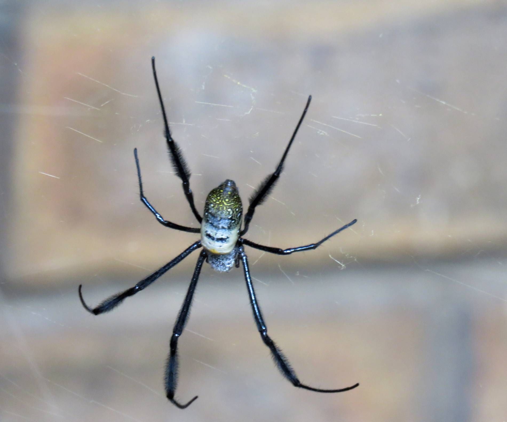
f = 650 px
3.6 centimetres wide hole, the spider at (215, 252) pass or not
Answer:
no
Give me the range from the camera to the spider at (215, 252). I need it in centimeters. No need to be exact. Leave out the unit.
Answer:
18
